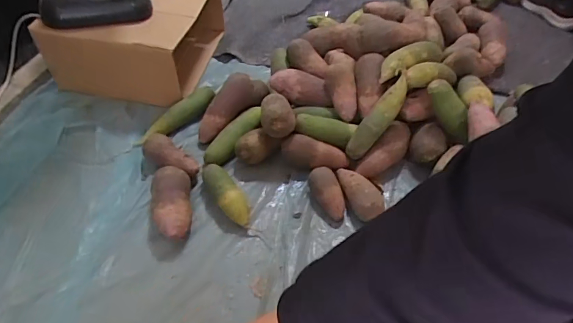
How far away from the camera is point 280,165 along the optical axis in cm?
91.6

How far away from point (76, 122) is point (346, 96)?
0.653m

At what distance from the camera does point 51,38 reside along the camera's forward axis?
98.0 centimetres

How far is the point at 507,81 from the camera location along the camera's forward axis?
110.9 centimetres

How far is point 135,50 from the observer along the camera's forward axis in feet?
3.107

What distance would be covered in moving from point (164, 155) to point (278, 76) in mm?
311

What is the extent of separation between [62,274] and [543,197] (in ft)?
2.606

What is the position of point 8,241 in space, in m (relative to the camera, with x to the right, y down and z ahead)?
(-0.528, 0.153, 0.795)

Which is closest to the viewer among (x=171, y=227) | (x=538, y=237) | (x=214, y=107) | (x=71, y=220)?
(x=538, y=237)

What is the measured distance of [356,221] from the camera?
0.821m

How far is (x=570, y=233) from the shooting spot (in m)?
0.148

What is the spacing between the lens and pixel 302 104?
993mm

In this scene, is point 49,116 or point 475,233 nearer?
point 475,233

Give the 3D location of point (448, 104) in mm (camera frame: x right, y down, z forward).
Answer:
(331, -115, 855)

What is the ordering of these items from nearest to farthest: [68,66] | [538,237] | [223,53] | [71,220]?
[538,237], [71,220], [68,66], [223,53]

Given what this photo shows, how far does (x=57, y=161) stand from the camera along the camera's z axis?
92.4cm

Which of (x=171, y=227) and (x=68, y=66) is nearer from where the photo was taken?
(x=171, y=227)

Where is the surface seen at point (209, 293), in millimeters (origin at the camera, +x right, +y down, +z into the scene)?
(-135, 232, 734)

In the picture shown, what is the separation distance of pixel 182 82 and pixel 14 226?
60.5 cm

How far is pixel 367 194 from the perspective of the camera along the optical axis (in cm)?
81.2

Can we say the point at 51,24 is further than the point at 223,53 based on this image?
No

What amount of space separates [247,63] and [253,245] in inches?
22.84

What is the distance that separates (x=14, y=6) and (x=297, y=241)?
2.826ft
